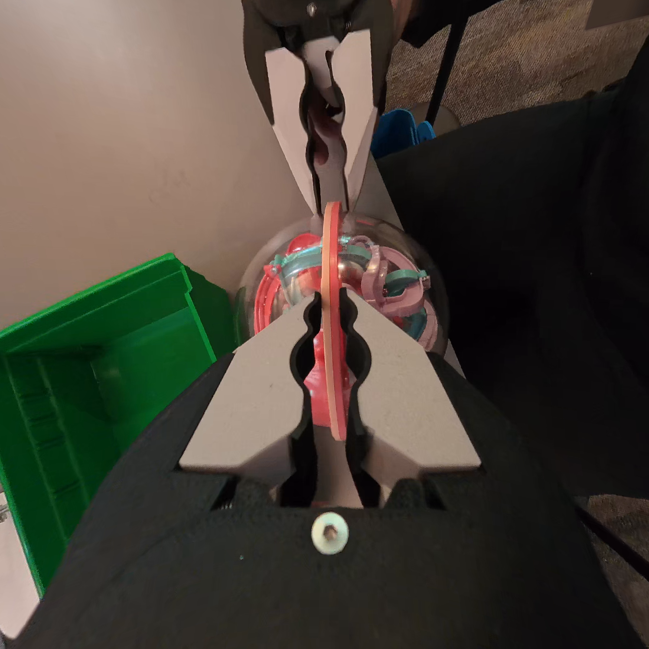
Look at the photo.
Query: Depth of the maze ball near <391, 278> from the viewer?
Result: 6.7 in.
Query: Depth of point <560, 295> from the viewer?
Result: 12.6 in.
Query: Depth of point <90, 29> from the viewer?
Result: 14.5 in.
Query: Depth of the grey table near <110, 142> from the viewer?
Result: 14.3 in.
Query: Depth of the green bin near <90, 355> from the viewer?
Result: 14.0 in.
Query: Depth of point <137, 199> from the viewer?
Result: 14.0 in.
